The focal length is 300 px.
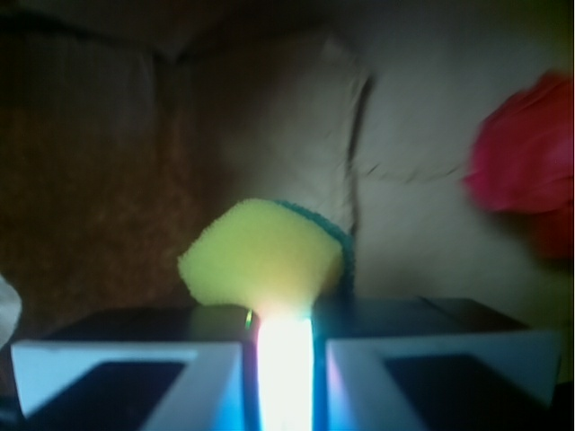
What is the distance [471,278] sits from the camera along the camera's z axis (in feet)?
0.395

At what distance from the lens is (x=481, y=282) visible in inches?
4.67

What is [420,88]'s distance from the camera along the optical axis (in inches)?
4.92

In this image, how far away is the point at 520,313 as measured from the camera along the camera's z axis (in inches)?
4.40

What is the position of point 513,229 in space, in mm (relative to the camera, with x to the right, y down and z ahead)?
(96, 4, 112)

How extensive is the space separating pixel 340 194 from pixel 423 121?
0.158ft

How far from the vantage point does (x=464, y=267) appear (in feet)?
0.397

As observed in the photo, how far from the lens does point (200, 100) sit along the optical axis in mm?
185

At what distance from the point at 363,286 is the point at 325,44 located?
121 millimetres

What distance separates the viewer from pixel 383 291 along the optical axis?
0.454ft

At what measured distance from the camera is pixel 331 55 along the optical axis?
0.468 feet

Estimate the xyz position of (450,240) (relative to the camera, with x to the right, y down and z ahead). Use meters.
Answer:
(0.075, 0.009, 0.123)

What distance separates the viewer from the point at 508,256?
113mm

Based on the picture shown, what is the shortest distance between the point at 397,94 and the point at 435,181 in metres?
0.042

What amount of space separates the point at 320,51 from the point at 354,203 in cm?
7.8

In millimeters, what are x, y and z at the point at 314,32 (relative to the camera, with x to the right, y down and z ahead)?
(21, -95, 146)

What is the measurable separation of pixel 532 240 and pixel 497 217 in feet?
0.052
